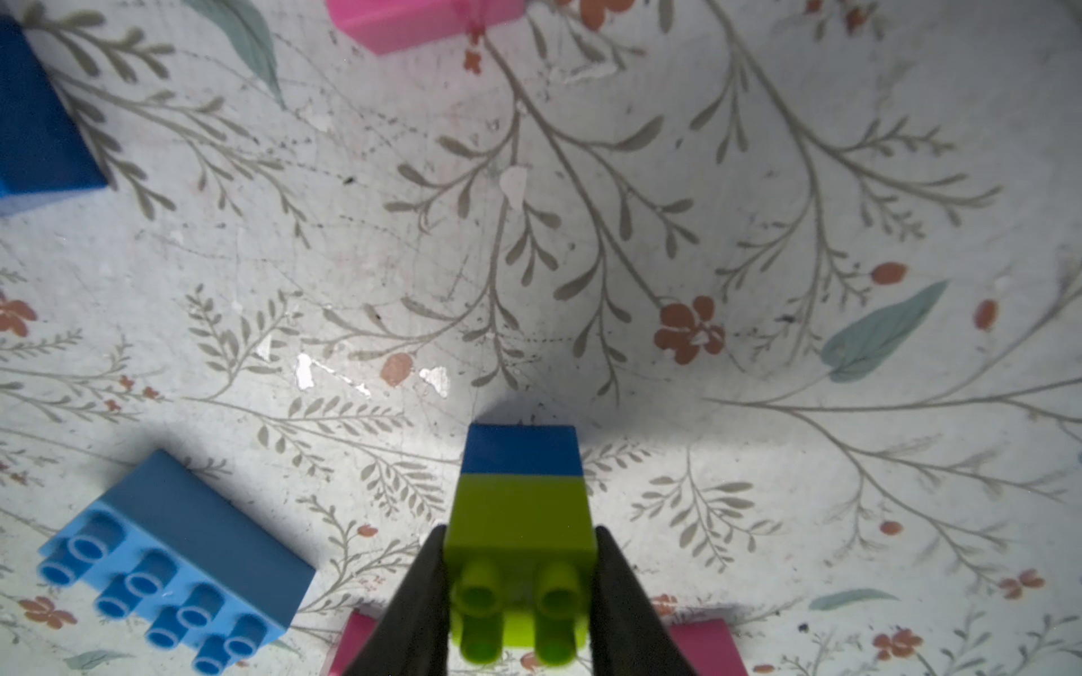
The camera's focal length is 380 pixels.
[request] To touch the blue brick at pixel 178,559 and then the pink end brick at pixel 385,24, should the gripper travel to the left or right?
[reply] right
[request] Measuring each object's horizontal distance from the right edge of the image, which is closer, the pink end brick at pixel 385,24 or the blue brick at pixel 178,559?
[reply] the pink end brick
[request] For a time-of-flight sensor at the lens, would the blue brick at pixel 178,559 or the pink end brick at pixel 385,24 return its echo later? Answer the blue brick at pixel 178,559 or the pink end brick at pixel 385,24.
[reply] the blue brick
